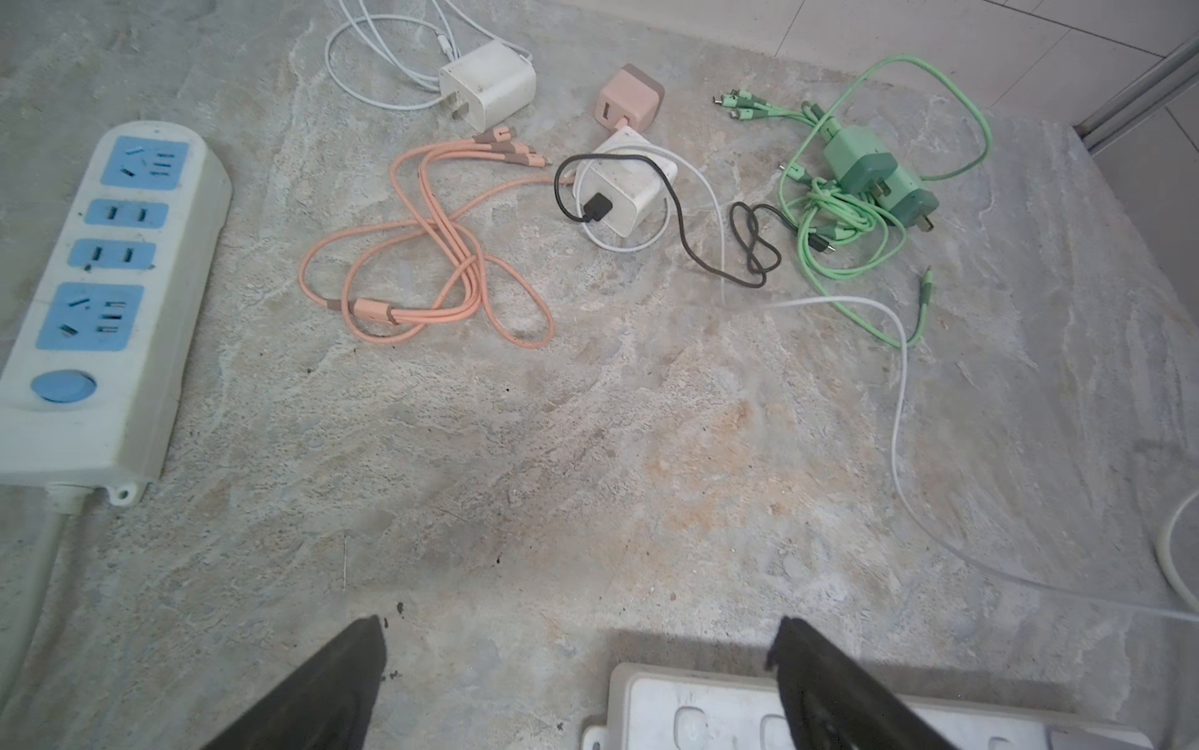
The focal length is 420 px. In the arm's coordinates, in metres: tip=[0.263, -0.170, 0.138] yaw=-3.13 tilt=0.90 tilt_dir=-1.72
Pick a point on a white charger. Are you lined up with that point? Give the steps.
White charger: at (489, 85)
Going straight down, the gripper lands at: (521, 617)
Gap right in the picture ≈ -0.044 m
Gap up in the picture ≈ 0.332 m
Picture right, in the arm's axes = (cos(yaw), sin(yaw)) = (cos(-3.13), sin(-3.13)) = (-1.000, -0.012)
Picture up, in the arm's axes = (-sin(yaw), cos(yaw)) = (0.012, -1.000)
Move = gap right * picture right + gap up * picture up = -0.044 * (-1.000, -0.012) + 0.332 * (0.012, -1.000) = (0.048, -0.331) m
Goal = tip + move = (0.263, -0.170) + (0.048, -0.331) = (0.311, -0.501) m
Distance to move = sqrt(0.048^2 + (-0.331)^2) = 0.334 m
Lined up (within 0.02 m)? 0.334 >= 0.02, so no
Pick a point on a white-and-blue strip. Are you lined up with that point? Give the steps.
White-and-blue strip: at (97, 292)
Going straight down, the gripper lands at: (521, 617)
Gap right in the picture ≈ -0.212 m
Gap up in the picture ≈ 0.135 m
Picture right, in the arm's axes = (cos(yaw), sin(yaw)) = (cos(-3.13), sin(-3.13)) = (-1.000, -0.012)
Picture up, in the arm's axes = (-sin(yaw), cos(yaw)) = (0.012, -1.000)
Move = gap right * picture right + gap up * picture up = -0.212 * (-1.000, -0.012) + 0.135 * (0.012, -1.000) = (0.214, -0.132) m
Goal = tip + move = (0.263, -0.170) + (0.214, -0.132) = (0.477, -0.302) m
Distance to move = sqrt(0.214^2 + (-0.132)^2) = 0.251 m
Lined up (within 0.02 m)? 0.251 >= 0.02, so no
